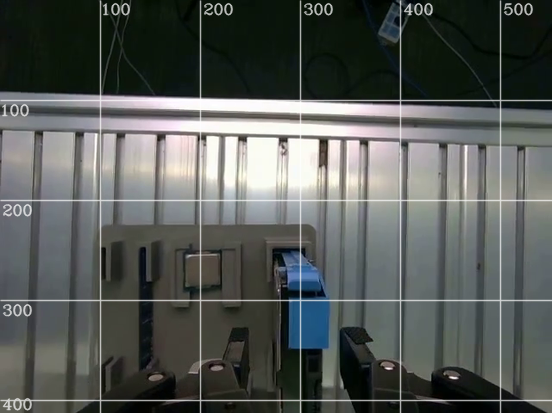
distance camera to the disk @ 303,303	17.5 cm.
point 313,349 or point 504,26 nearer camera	Point 313,349.
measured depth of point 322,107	33.8 cm.
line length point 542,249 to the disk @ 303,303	30.4 cm.
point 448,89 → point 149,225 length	121.4 cm.
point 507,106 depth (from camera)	120.2 cm.
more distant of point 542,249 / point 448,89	Point 448,89.
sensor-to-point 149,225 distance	32.6 cm.
